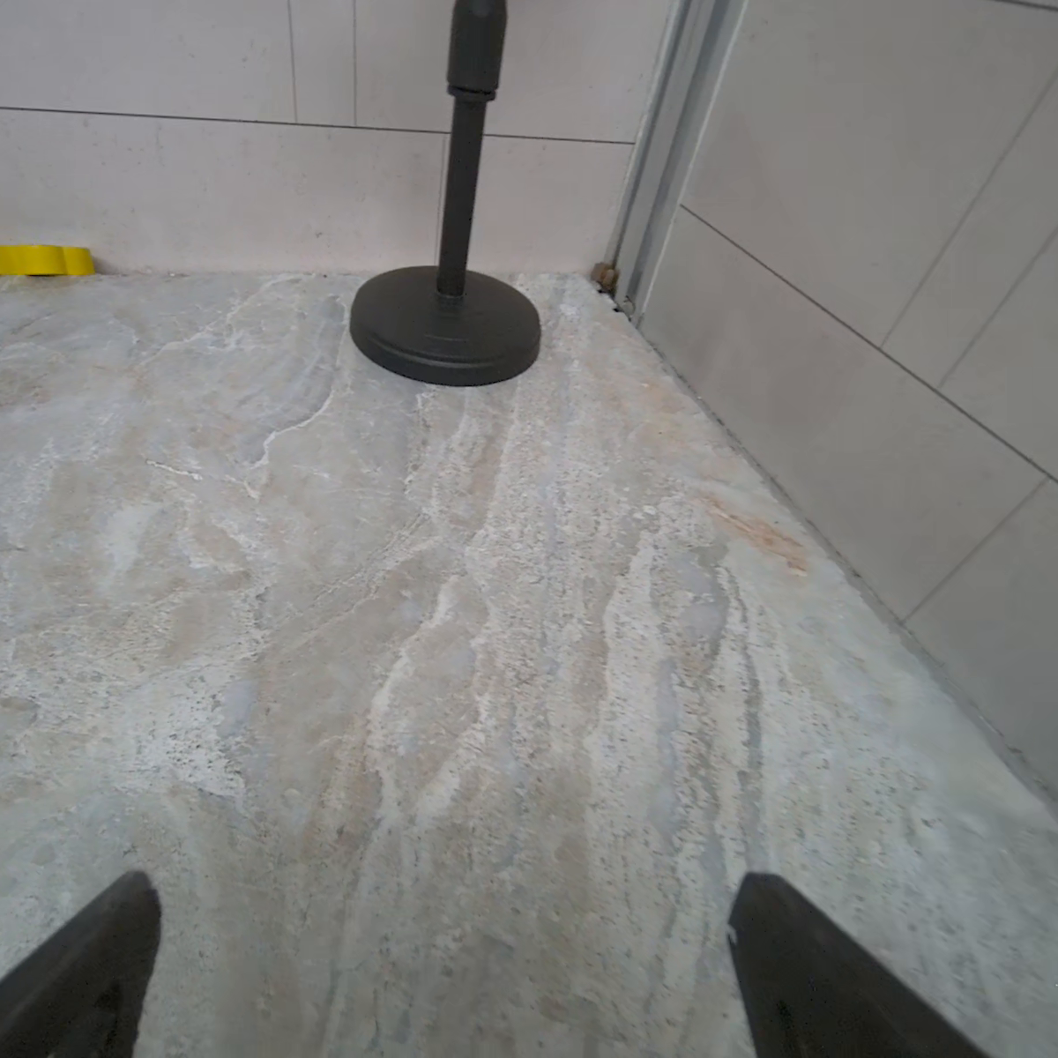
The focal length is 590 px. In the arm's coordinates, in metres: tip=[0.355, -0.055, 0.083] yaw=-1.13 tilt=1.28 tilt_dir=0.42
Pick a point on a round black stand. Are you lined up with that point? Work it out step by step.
Round black stand: at (446, 324)
Going straight down, the gripper lands at: (425, 1010)
Error right in the picture ≈ -0.001 m
Error up in the picture ≈ 0.306 m
Picture right, in the arm's axes = (cos(yaw), sin(yaw)) = (cos(-1.13), sin(-1.13)) = (0.427, -0.904)
Picture up, in the arm's axes = (-sin(yaw), cos(yaw)) = (0.904, 0.427)
Move = error right · picture right + error up · picture up = -0.001 · (0.427, -0.904) + 0.306 · (0.904, 0.427) = (0.276, 0.132) m
New position = tip + move = (0.355, -0.055) + (0.276, 0.132) = (0.631, 0.077) m
Length of the move = √(0.276² + 0.132²) = 0.306 m
Lined up (within 0.02 m)? 0.306 ≥ 0.02, so no
